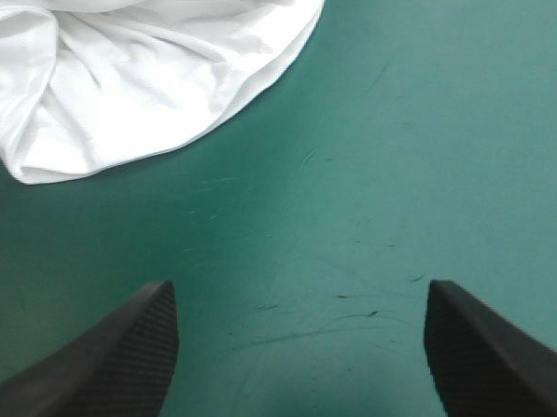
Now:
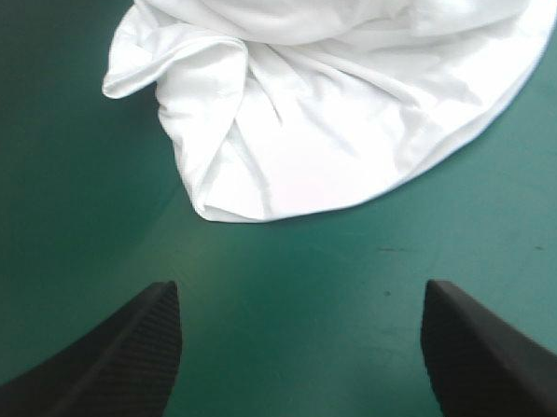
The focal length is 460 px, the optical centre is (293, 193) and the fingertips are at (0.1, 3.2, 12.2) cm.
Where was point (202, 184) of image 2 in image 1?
[18, 149]
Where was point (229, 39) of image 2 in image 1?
[34, 8]
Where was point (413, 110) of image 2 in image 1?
[221, 64]
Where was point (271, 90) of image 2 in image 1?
[87, 58]
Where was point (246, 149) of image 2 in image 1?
[64, 112]
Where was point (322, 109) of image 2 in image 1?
[138, 71]
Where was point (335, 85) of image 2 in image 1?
[150, 50]
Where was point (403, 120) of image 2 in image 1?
[214, 74]
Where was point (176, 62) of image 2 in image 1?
out of view
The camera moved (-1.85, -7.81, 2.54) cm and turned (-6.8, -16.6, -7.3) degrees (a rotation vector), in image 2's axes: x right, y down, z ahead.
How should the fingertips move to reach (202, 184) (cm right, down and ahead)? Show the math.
In image 1: (18, 149)
Lens distortion: small
Without the rotation = (18, 149) rotated by (6.8, 16.6, 7.3) degrees = (182, 77)
Shift in y = 77 - 184 = -107 px
Pixels from centre = 77 - 193 = -116 px
Depth = (focal length · move down - pixels from centre · move ahead) / shift = (460 · (-7.81) - (-116) · 2.54) / (-107) = (-3592.6 - (-294.64)) / (-107) = -3297.96 / (-107) = 30.8 cm
Right of the camera = (x - centre x) · depth / focal length = (202 - 293) · 30.8 / 460 = -6.1 cm
Down from the camera = (y - centre y) · depth / focal length = (184 - 193) · 30.8 / 460 = -0.6 cm
From the fingertips = (right, down, depth) - fingertips = (-6.1, -0.6, 30.8) - (0.1, 3.2, 12.2) = (-6.2, -3.8, 18.6) cm
Between the fingers? no
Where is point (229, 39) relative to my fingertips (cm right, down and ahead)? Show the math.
In image 1: (34, 8)
Lens distortion: small
Without the rotation = (34, 8) rotated by (6.8, 16.6, 7.3) degrees = (206, -58)
Shift in y = -58 - 39 = -97 px
Pixels from centre = -58 - 193 = -251 px
Depth = (focal length · move down - pixels from centre · move ahead) / shift = (460 · (-7.81) - (-251) · 2.54) / (-97) = (-3592.6 - (-637.54)) / (-97) = -2955.06 / (-97) = 30.5 cm
Right of the camera = (x - centre x) · depth / focal length = (229 - 293) · 30.5 / 460 = -4.2 cm
Down from the camera = (y - centre y) · depth / focal length = (39 - 193) · 30.5 / 460 = -10.2 cm
From the fingertips = (right, down, depth) - fingertips = (-4.2, -10.2, 30.5) - (0.1, 3.2, 12.2) = (-4.3, -13.4, 18.3) cm
Between the fingers? no
